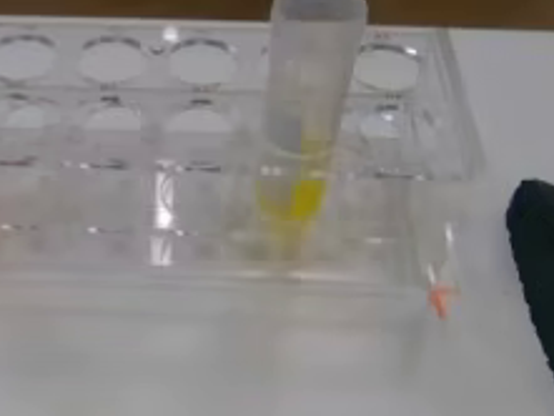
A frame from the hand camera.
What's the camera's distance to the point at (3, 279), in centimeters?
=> Its depth is about 33.9 centimeters.
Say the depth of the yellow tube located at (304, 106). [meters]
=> About 0.301 meters.
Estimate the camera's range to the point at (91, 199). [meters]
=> Roughly 0.338 meters from the viewpoint.
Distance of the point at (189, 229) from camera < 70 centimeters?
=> Yep.
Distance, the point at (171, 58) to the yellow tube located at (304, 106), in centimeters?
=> My estimate is 7.7 centimeters.
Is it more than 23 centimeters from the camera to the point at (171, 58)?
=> Yep.
